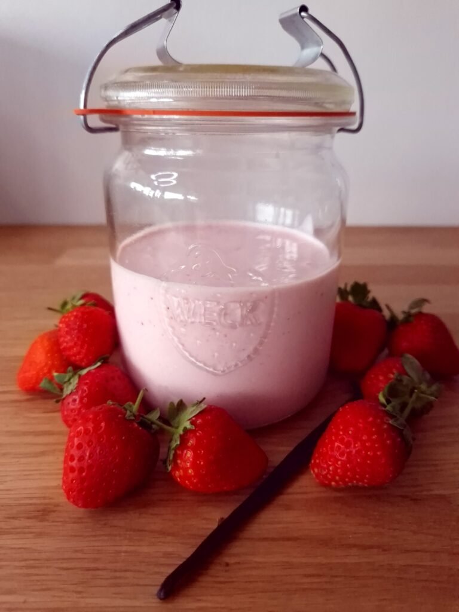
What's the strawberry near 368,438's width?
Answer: Roughly 1.4 inches.
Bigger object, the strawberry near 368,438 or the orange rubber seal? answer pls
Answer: The orange rubber seal.
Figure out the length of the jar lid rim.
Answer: Roughly 3.8 inches.
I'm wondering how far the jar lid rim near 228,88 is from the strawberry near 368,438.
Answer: Roughly 5.7 inches.
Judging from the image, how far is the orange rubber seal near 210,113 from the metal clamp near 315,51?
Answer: Roughly 2.9 inches.
